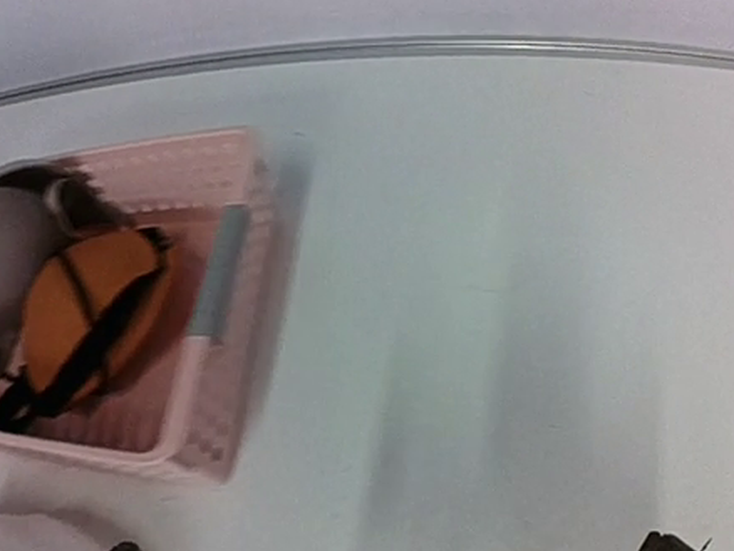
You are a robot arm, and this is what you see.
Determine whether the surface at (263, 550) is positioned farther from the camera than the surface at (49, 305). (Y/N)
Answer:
N.
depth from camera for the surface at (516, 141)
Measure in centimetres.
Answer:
40.2
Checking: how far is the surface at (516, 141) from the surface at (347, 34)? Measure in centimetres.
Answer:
23.8
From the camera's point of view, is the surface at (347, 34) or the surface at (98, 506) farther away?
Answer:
surface at (347, 34)
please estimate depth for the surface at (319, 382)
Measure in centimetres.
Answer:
32.9
